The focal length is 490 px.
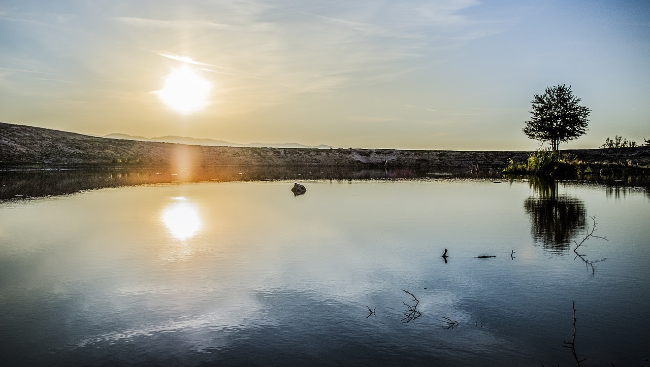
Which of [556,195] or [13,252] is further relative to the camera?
[556,195]

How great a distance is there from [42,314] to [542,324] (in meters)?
5.84

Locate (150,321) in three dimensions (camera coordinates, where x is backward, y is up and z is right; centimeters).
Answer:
(-558, -158, -200)

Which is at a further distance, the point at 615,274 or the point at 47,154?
the point at 47,154

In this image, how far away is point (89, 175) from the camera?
3381 cm

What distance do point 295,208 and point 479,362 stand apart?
11806mm

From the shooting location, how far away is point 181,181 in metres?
29.0

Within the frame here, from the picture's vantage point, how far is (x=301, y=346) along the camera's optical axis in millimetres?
4934

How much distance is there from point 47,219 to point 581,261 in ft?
42.3

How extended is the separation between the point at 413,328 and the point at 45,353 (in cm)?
377

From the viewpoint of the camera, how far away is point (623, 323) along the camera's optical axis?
553cm

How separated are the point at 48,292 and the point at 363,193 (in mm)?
16513

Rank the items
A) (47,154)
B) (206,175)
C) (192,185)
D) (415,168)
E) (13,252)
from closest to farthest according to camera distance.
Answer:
(13,252), (192,185), (206,175), (47,154), (415,168)

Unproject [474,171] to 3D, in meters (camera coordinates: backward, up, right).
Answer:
(-48.91, 1.17, 15.00)

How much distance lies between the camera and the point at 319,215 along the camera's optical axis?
47.0 feet

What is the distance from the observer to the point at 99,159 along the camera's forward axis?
4966cm

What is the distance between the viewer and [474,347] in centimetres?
496

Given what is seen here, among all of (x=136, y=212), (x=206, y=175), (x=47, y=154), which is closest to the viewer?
(x=136, y=212)

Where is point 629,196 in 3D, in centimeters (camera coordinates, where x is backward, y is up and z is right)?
(-2023, -55, 1266)

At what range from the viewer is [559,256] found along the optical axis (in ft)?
29.5

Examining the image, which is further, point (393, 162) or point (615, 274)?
point (393, 162)

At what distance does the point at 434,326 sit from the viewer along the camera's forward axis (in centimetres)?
552

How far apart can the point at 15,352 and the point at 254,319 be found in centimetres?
238
